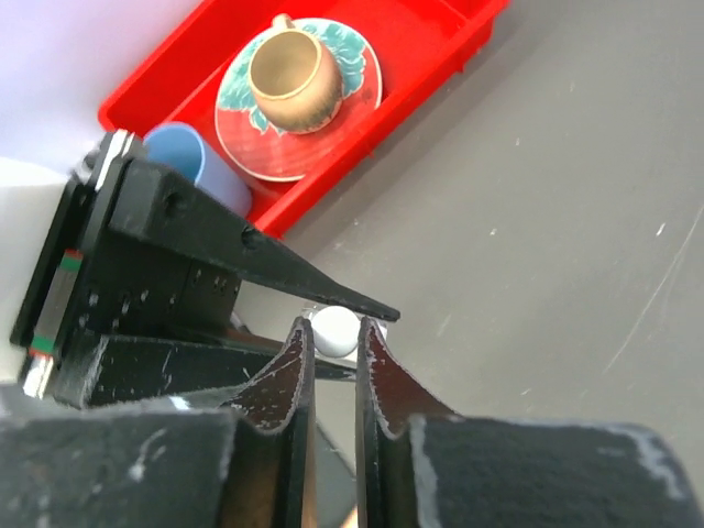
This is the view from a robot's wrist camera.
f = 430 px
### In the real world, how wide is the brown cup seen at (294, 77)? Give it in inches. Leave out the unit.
4.3

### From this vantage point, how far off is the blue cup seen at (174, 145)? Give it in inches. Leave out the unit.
18.1

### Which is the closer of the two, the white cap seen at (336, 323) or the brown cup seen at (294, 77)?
white cap

